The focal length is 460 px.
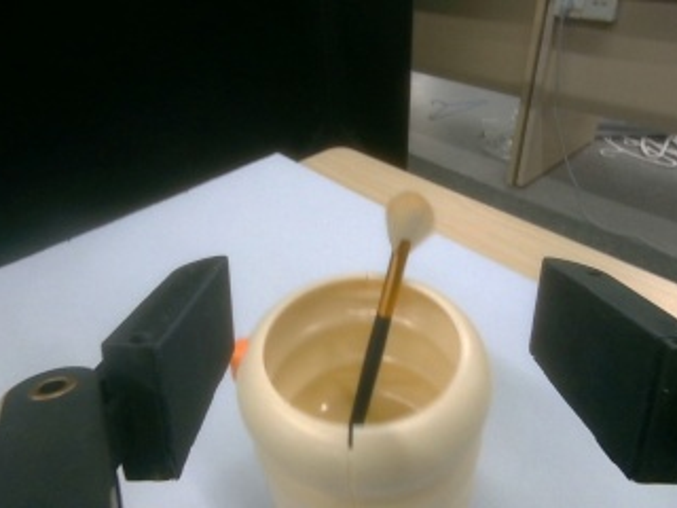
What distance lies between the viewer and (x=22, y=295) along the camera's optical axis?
0.370 meters

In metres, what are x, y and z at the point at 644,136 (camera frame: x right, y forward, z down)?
(1.264, 1.884, -0.485)

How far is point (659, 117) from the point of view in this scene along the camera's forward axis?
1.226 m

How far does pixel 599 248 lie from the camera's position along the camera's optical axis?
4.505 ft

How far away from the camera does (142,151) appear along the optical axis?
1.517 feet

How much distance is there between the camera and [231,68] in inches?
19.74

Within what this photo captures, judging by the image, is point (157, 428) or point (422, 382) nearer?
point (157, 428)

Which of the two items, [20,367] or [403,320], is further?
[20,367]

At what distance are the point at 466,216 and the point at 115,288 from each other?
1.071ft

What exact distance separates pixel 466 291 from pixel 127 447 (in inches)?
11.95

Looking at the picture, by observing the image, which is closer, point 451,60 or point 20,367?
point 20,367

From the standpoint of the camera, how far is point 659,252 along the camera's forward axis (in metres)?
1.337

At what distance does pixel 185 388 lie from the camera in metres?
0.075

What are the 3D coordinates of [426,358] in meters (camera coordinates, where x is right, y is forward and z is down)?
(0.041, 0.213, 0.049)

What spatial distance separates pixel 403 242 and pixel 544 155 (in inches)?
63.63

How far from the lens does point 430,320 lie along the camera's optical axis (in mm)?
204

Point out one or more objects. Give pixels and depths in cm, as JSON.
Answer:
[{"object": "pot", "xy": [390, 468], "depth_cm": 15.0}]

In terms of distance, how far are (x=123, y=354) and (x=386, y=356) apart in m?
0.179
